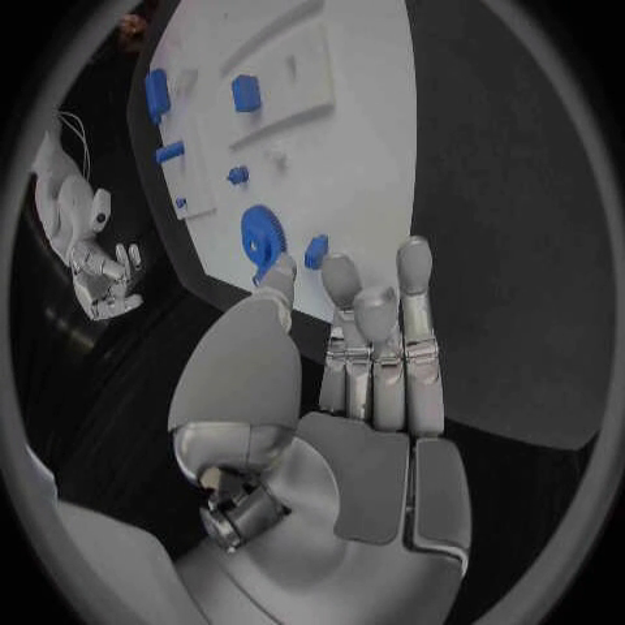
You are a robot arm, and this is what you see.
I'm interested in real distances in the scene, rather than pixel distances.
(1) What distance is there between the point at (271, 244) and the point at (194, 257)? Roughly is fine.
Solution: 23 cm
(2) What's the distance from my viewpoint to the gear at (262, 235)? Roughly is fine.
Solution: 14 cm
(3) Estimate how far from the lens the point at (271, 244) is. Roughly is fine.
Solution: 15 cm
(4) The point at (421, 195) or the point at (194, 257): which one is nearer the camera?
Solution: the point at (421, 195)
